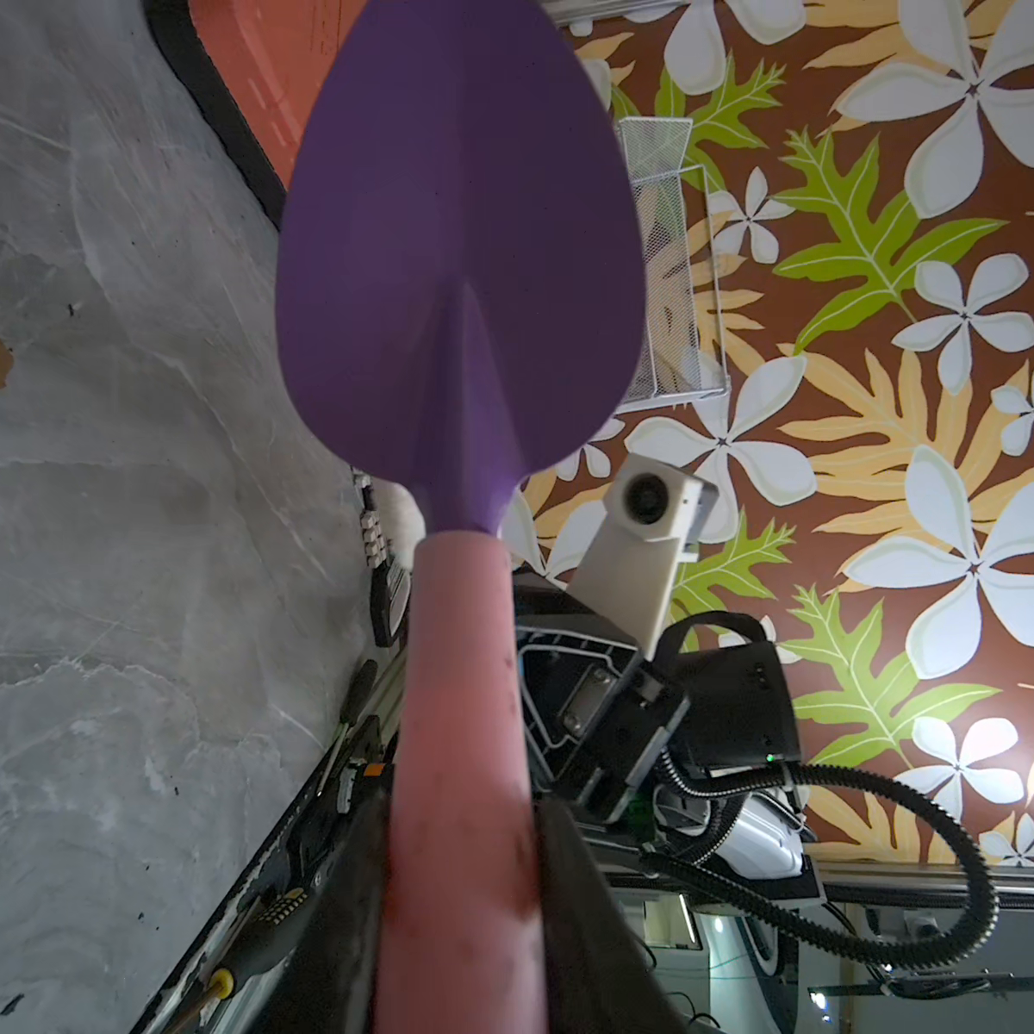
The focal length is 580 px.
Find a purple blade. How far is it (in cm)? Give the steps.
Pixel: (459, 242)
Edge pixels: (278, 266), (642, 266)
Size in the image = 642 - 278 = 364 px
Physical size ≈ 7.0 cm
Depth = focal length × physical size / size in the image = 580 × 7.0 / 364 = 11.2 cm
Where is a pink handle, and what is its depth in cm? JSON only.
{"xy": [459, 956], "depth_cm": 6.9}
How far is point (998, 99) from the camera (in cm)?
64.7
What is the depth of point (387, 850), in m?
0.084
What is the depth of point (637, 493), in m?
0.264
